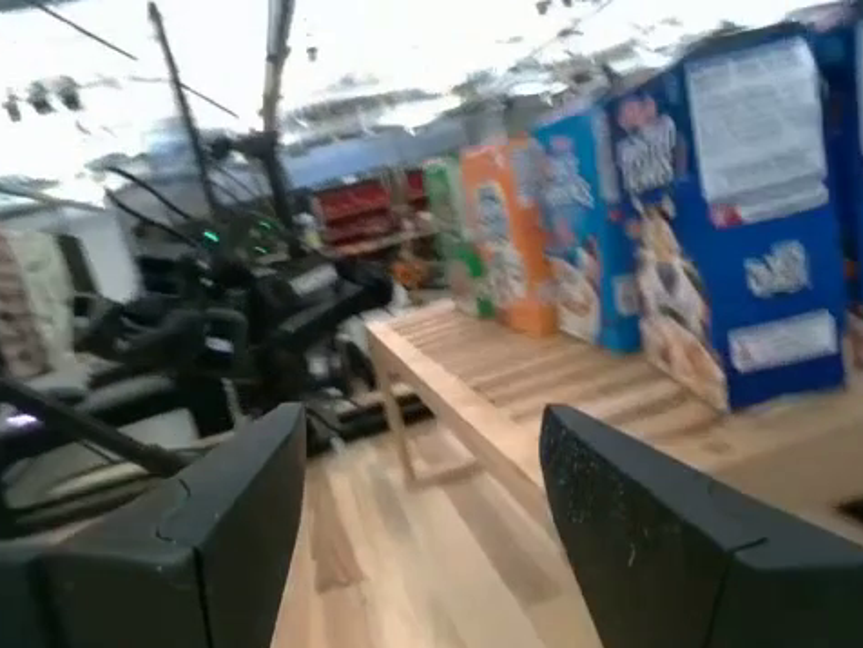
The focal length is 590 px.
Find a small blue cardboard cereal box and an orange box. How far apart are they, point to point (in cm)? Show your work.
Small blue cardboard cereal box: at (717, 126), depth ≈ 18.9 cm
Orange box: at (503, 215), depth ≈ 36.1 cm
Offset in the image plane ≈ 3.1 cm
Depth offset = 36.1 - 18.9 = 17.2 cm
Distance = √(offset in the image plane² + depth offset²) = √(3.1² + 17.2²) = 17.5 cm
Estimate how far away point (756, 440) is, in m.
0.18
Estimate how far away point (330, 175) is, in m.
3.81
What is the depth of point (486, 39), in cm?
377.6
